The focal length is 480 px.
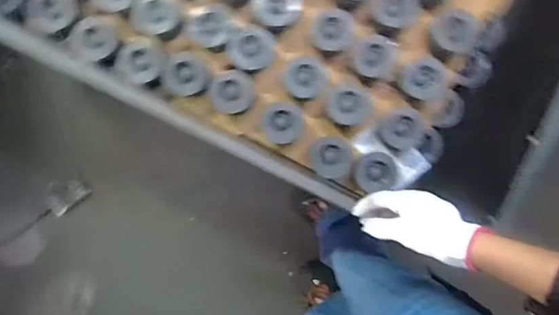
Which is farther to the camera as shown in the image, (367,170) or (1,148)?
(1,148)

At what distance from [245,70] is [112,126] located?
550 mm

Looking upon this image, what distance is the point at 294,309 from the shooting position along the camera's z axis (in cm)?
132.7

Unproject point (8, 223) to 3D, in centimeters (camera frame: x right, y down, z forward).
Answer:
(-81.9, 20.1, 144.3)

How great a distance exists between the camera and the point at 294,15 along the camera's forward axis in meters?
1.03

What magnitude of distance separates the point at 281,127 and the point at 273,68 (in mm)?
138

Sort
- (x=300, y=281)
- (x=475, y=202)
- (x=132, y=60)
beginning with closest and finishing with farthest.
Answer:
(x=132, y=60), (x=475, y=202), (x=300, y=281)

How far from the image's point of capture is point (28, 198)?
142.2cm

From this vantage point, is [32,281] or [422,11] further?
[32,281]

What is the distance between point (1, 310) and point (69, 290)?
0.662 feet

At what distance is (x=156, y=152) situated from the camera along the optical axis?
1.39 meters

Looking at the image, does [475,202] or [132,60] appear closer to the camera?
[132,60]

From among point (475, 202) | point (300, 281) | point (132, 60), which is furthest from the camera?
point (300, 281)

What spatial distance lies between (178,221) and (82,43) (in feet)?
1.97

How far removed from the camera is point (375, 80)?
1.06 m

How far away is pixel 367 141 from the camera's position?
1066 mm

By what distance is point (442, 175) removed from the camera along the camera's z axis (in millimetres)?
1294

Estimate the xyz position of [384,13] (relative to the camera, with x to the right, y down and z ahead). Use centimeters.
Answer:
(22.2, -30.5, 101.3)

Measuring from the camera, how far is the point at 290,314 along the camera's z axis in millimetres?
1325

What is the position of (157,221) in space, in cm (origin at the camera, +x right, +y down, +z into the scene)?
(-35.9, 18.7, 140.2)

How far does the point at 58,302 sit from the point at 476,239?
1.24 meters

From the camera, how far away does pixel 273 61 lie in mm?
1055
